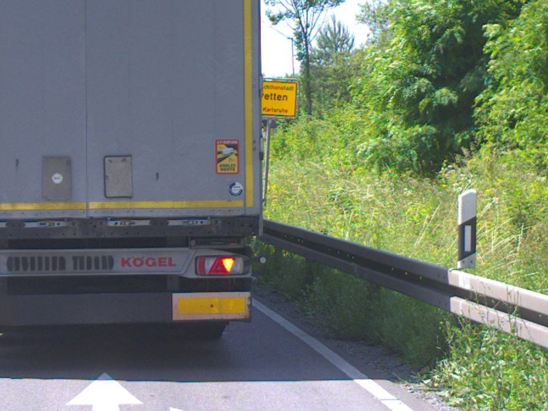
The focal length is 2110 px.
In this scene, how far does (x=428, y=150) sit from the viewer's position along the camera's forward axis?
37282 mm

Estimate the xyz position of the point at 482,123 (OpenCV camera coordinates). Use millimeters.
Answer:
(3690, -1437, 37463)

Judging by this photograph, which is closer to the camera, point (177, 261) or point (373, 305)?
point (177, 261)

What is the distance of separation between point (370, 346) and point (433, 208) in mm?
13344

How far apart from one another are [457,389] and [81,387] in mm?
2557

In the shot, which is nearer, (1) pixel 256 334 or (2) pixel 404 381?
(2) pixel 404 381

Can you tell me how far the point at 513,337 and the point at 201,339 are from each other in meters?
5.73

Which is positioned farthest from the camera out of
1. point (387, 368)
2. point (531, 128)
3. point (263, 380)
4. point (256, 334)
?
point (531, 128)

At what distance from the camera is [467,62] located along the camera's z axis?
37.4m

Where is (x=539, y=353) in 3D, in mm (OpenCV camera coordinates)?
(1514, 839, 12117)

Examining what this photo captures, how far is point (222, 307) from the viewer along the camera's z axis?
1529cm

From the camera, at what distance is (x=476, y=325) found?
1478 cm

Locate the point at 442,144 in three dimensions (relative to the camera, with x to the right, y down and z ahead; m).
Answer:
(2.95, -1.07, 37.16)

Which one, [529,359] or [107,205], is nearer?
[529,359]

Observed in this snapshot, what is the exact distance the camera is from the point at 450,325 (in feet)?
50.5

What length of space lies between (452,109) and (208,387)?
23.1 metres

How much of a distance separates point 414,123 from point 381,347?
20.7 meters

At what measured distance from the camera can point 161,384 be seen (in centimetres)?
1465

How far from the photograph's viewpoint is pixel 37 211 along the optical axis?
15040mm

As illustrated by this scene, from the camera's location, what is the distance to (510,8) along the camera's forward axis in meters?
37.0

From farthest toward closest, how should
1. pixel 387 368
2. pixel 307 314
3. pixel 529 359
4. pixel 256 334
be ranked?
pixel 307 314 → pixel 256 334 → pixel 387 368 → pixel 529 359

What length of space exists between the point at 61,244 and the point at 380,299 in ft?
9.33

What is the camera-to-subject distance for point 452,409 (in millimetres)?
13369
